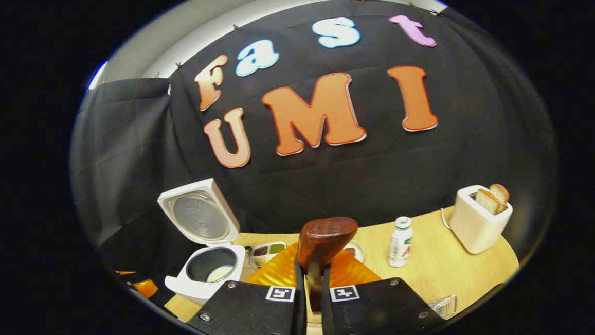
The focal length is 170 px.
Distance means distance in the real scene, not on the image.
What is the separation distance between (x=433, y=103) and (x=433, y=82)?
99 millimetres

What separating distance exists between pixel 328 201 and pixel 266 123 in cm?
42.9

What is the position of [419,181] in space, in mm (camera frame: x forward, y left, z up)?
(499, -460, -60)

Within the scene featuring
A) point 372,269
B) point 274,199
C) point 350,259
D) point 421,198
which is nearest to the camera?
point 350,259

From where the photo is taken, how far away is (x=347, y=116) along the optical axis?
20.57 inches

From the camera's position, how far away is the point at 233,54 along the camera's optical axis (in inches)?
21.21

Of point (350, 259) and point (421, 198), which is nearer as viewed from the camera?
point (350, 259)

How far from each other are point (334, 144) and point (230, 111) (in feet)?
1.503

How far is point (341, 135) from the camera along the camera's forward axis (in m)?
0.550

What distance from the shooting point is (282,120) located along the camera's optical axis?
22.78 inches

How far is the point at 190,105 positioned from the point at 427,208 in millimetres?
1279

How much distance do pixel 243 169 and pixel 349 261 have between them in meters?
0.661

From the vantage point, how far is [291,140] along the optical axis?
595 millimetres

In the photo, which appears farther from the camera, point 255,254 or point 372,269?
point 255,254

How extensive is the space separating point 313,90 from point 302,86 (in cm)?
4.6

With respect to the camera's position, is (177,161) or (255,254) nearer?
(255,254)

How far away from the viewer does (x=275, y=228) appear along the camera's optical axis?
759 millimetres

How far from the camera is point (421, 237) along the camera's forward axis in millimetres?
368

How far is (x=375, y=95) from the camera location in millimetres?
473

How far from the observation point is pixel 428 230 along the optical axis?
37.9 centimetres

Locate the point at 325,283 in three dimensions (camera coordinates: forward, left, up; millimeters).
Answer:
(73, -15, -78)

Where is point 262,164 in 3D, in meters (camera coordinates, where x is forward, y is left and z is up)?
(0.664, 0.146, 0.014)

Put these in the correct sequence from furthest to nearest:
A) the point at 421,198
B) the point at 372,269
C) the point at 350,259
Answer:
the point at 421,198 → the point at 372,269 → the point at 350,259
